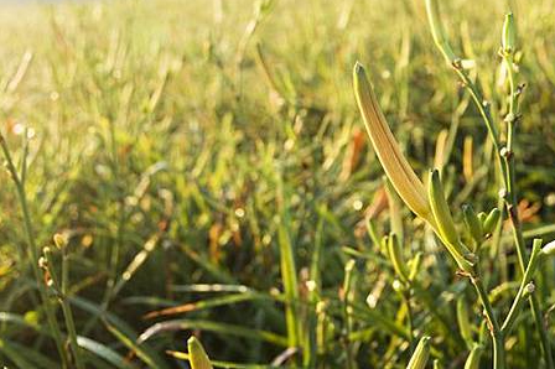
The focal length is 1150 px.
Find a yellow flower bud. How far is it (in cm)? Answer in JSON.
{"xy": [389, 147], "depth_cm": 56.3}
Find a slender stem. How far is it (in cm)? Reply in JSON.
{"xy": [523, 287], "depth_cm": 60.9}
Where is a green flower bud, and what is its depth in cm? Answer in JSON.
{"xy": [446, 222], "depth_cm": 56.5}
